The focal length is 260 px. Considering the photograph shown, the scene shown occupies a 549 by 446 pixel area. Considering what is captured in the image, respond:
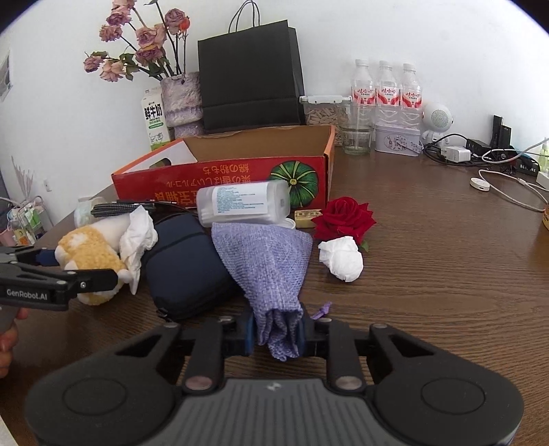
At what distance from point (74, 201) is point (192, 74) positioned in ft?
3.66

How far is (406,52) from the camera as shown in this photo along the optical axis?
0.45 metres

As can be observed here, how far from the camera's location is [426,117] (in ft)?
1.65

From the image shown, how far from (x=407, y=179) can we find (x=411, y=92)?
0.31m

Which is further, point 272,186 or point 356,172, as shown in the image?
point 356,172

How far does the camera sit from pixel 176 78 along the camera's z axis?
532 mm

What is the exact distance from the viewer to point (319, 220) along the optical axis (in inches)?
9.94

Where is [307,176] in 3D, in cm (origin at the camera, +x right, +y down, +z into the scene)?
(3.6, -7.9, 27.3)

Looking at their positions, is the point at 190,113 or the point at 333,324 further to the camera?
the point at 190,113

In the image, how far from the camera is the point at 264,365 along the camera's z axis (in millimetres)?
151

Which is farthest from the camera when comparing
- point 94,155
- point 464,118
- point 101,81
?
point 94,155

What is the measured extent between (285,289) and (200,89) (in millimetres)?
647

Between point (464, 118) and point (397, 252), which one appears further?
point (464, 118)

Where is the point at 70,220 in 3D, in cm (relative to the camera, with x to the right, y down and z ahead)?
(-44.0, -5.9, 41.6)

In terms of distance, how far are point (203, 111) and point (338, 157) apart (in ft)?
1.25

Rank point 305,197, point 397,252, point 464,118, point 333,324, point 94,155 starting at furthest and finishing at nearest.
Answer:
point 94,155, point 464,118, point 305,197, point 397,252, point 333,324

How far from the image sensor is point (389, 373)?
62mm

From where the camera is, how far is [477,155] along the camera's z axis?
1.522ft

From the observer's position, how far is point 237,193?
23.8 cm

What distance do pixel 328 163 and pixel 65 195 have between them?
5.189 feet

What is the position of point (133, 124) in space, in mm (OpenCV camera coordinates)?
(-534, -464, 775)

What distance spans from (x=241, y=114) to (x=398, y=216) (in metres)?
0.48

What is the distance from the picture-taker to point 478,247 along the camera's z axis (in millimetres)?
217
